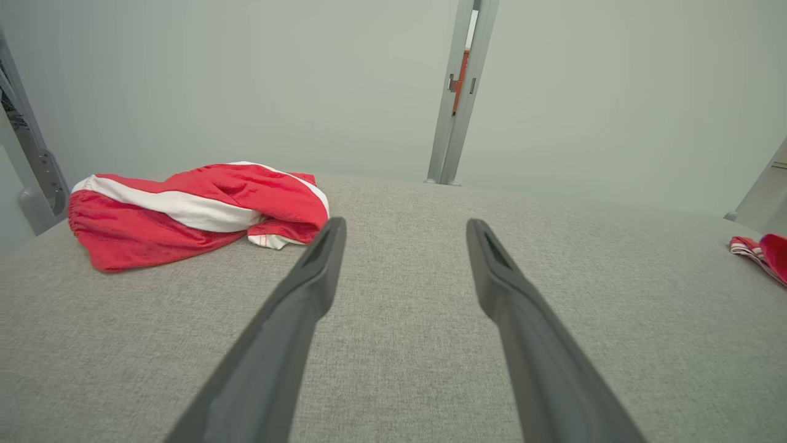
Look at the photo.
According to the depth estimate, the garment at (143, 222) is 25.9 centimeters from the camera.
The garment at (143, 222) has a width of 8.3 centimeters.
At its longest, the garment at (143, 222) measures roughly 23.2 centimeters.
